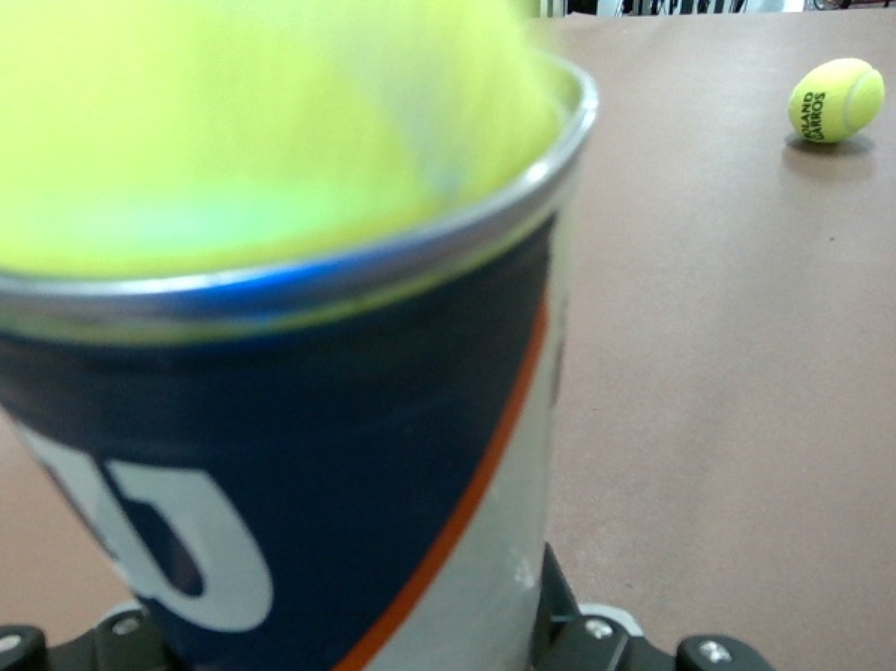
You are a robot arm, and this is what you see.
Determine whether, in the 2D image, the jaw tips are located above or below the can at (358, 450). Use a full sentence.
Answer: The jaw tips appear below the can at (358, 450) in the 2D image.
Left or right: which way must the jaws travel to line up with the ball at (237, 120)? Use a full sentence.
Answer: In this image, the ball at (237, 120) sits on the gripper's left.
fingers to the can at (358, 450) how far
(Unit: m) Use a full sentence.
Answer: The straight-line distance between the gripper tips and the can at (358, 450) is 0.109 m.
